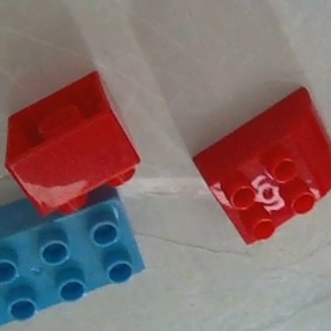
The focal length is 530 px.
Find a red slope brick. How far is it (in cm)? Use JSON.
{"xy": [268, 164], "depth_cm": 17.1}
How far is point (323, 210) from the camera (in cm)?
21.2
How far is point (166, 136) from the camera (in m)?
0.181
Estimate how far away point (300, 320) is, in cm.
23.2
